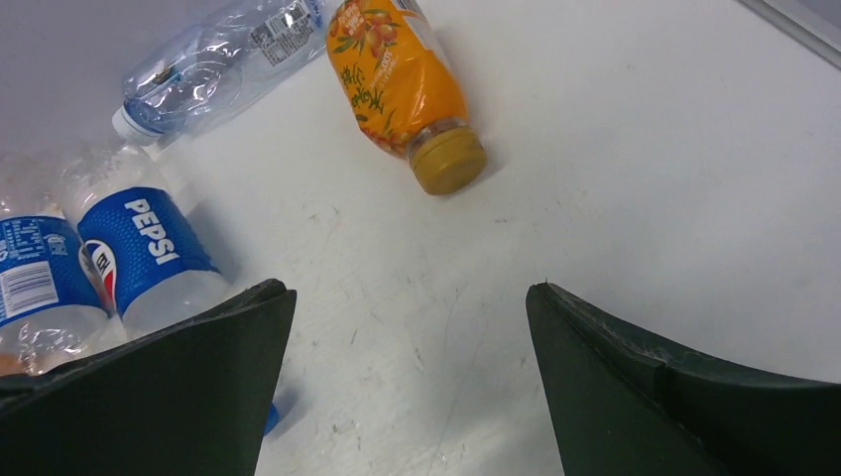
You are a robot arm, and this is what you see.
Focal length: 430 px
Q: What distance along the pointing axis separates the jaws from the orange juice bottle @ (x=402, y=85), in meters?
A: 0.125 m
